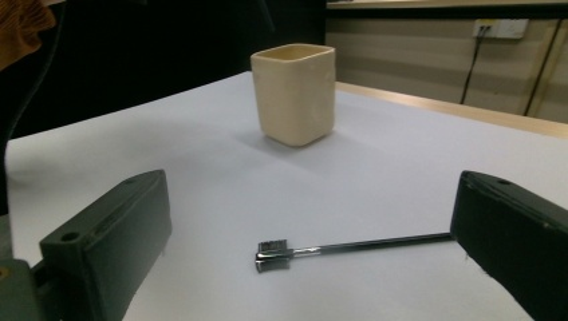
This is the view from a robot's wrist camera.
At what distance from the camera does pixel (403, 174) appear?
about 301 millimeters
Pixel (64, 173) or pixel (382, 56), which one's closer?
pixel (64, 173)
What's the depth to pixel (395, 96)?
about 544 millimeters
